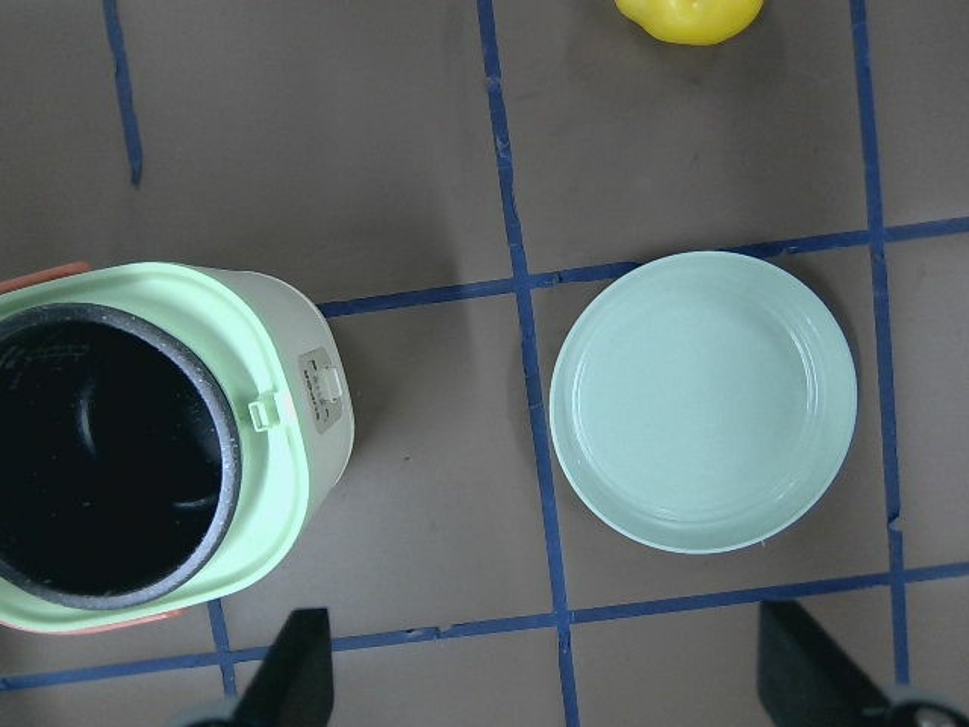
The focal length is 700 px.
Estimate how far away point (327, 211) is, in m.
0.468
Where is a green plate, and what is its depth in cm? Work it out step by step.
Position in the image: (704, 390)
Edges: (551, 402), (856, 402)
Apparent size = 856 - 551 = 305 px
True size ≈ 20.2 cm
Depth = focal length × true size / apparent size = 700 × 20.2 / 305 = 46.4 cm
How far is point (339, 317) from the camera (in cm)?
47.7
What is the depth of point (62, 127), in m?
0.464
